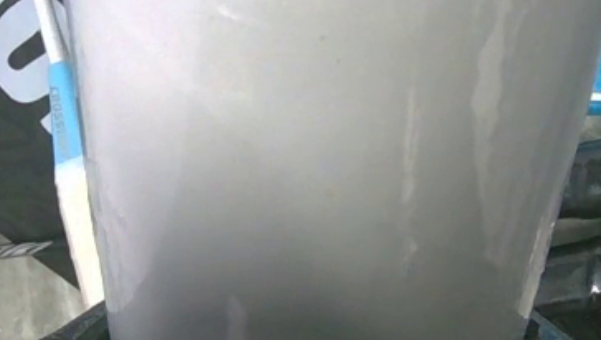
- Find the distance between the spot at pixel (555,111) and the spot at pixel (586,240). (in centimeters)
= 18.7
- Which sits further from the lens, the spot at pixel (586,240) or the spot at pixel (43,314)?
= spot at pixel (43,314)
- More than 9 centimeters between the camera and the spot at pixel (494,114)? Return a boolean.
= False
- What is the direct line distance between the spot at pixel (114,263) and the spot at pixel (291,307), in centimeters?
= 2.5
